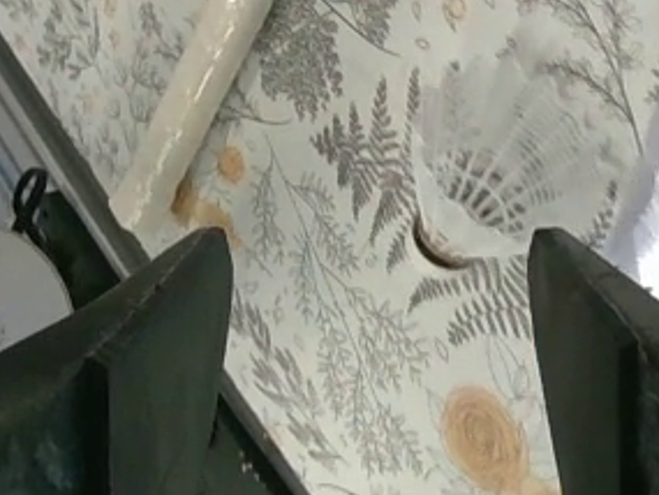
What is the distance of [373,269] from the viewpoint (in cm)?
37.0

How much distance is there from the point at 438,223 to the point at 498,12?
0.267 ft

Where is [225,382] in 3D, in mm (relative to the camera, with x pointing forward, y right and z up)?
(480, -53, -68)

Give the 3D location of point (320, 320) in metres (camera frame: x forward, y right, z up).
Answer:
(0.406, -0.004, -0.031)

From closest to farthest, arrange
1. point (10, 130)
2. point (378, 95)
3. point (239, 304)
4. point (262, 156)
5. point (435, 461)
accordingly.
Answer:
point (378, 95), point (435, 461), point (262, 156), point (239, 304), point (10, 130)

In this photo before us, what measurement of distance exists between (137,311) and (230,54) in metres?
0.293

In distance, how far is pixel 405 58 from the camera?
1.080 ft

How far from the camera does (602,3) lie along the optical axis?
262 millimetres

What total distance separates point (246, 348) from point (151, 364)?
352mm

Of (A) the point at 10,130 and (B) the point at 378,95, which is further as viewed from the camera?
(A) the point at 10,130

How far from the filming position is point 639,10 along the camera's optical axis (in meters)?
0.254

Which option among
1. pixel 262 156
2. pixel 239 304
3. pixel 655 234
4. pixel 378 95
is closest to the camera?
pixel 655 234

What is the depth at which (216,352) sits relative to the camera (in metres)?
0.146

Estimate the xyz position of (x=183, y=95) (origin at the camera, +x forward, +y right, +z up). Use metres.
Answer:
(0.403, -0.065, 0.068)

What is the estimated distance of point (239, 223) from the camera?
43.8cm

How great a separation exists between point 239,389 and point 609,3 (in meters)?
0.285

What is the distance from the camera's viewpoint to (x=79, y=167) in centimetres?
56.0

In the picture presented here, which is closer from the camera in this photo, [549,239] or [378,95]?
[549,239]

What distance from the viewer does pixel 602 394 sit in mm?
104

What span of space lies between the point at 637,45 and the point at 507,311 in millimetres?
107

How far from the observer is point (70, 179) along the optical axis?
563mm

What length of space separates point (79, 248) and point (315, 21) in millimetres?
265

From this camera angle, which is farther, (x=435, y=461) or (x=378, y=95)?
(x=435, y=461)
